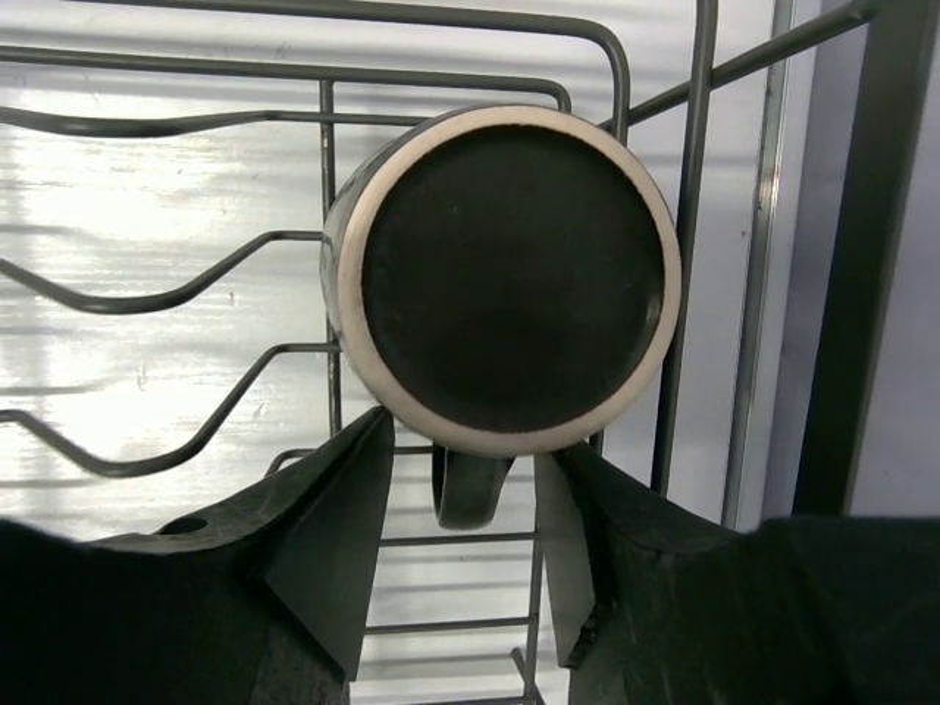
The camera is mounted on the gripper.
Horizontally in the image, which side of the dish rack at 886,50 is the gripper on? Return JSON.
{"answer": "left"}
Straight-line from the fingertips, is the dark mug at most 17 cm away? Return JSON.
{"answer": true}
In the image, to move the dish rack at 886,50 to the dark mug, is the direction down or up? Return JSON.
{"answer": "down"}
